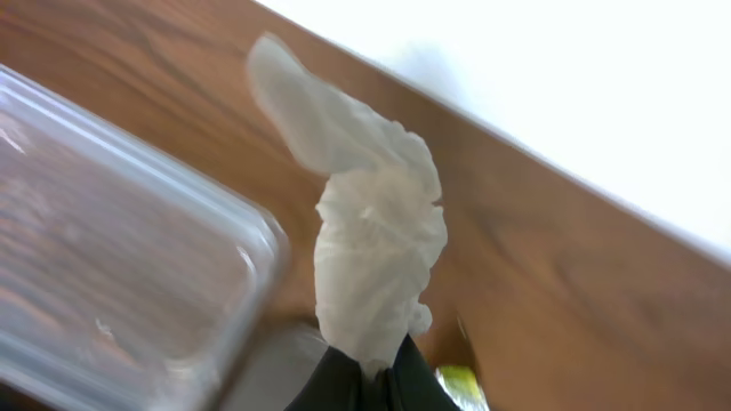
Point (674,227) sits 41.9 cm from the camera.
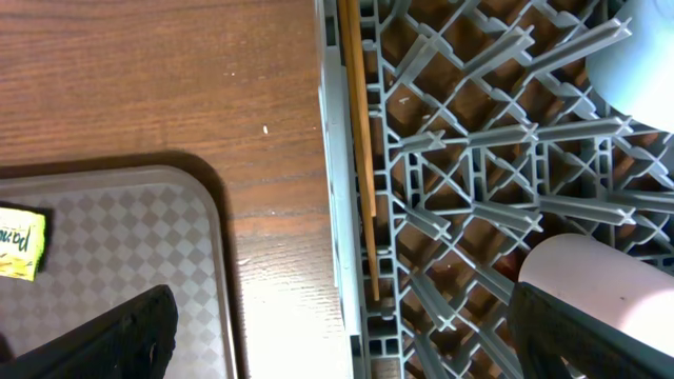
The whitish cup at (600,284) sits 19.8 cm from the camera.
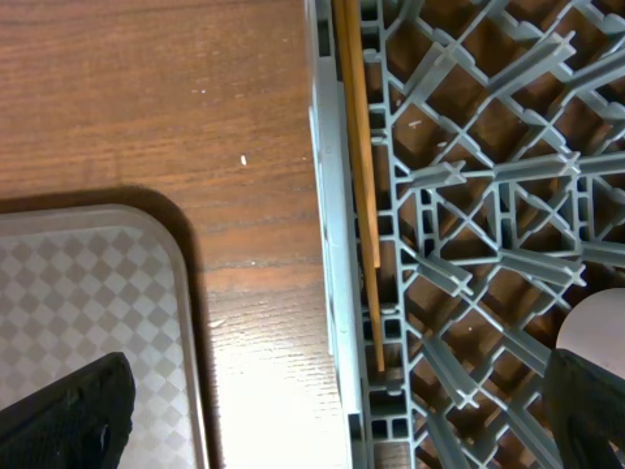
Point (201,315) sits 29.5 cm from the camera.
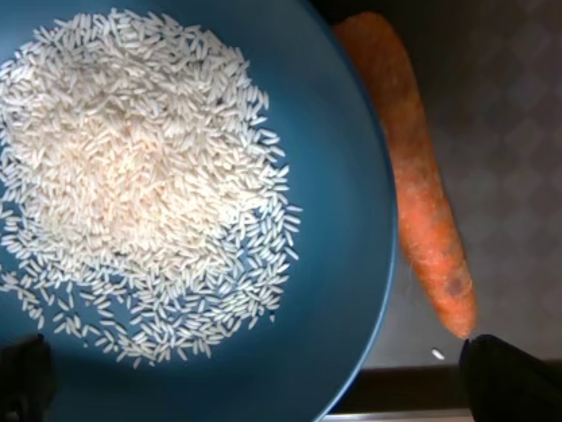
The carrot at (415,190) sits 15.7 cm from the camera.
